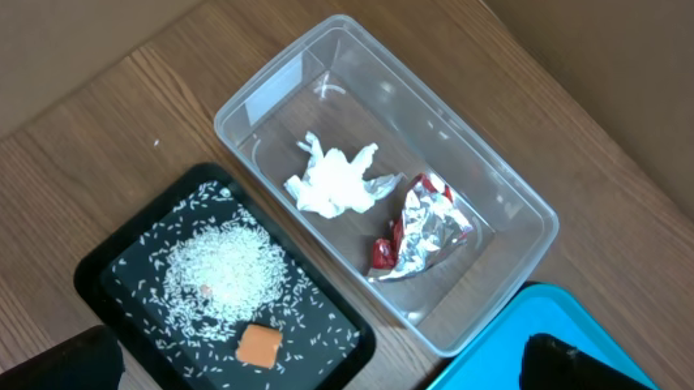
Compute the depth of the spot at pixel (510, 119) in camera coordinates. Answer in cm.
55.8 cm
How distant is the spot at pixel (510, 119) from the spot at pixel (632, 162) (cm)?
17.3 cm
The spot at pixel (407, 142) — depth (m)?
0.522 m
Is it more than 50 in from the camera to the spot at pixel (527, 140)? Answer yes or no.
no
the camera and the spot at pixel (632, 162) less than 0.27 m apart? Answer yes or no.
no
